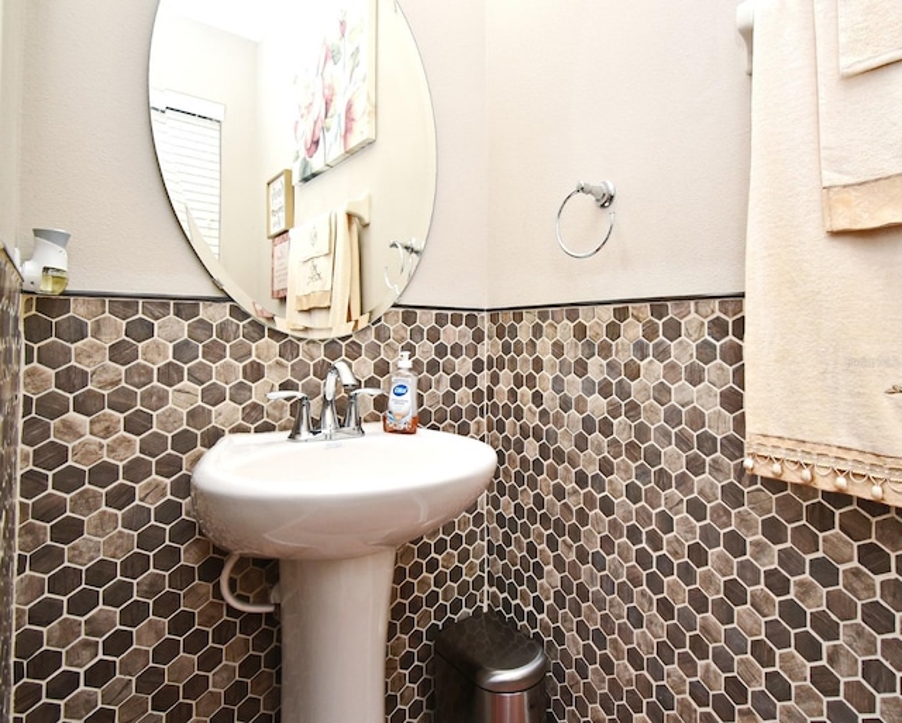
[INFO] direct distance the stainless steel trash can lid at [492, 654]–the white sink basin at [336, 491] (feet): 2.4
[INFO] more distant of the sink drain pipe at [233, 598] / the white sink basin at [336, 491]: sink drain pipe
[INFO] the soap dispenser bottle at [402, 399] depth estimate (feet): 4.6
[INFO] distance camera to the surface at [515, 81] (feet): 5.3
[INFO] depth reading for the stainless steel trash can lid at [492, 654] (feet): 4.7
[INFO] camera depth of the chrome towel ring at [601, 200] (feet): 4.5
